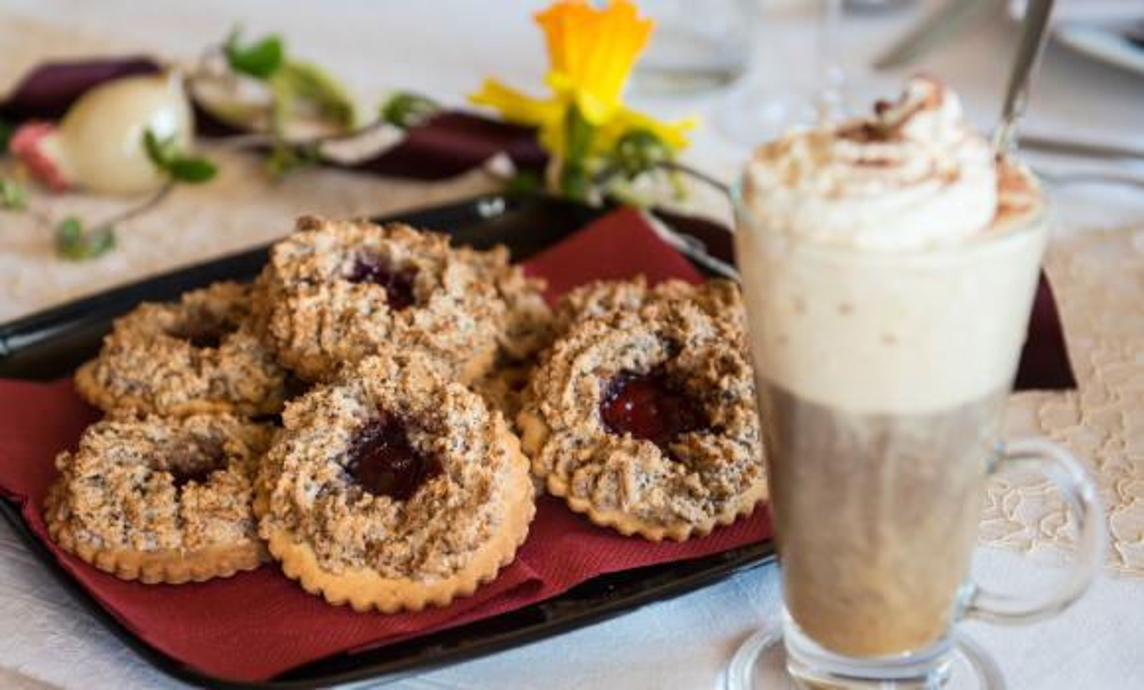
What width must the gripper clear to close on the glass mug handle @ (x=1085, y=541)? In mm, please. Digits only.
=> 33
Let me know the depth of the glass rim @ (x=912, y=255). In mm, please. Digits only.
=> 452
Let's figure out how wide the layered latte @ (x=882, y=355) is. In mm, please. Digits only.
=> 62
Edge to edge, how wide is the white egg-shaped object @ (x=121, y=133)? In mm, please. Digits only.
=> 48
Camera-to-layered latte @ (x=882, y=355) range? In mm, please. Digits only.
=> 469
For this image, determine the depth of the glass mug handle @ (x=1085, y=541). In mm, please. Digits only.
=> 489
Please compare the white egg-shaped object @ (x=121, y=133) and the whipped cream topping @ (x=880, y=176) and say which is nearer to the camera.
=> whipped cream topping
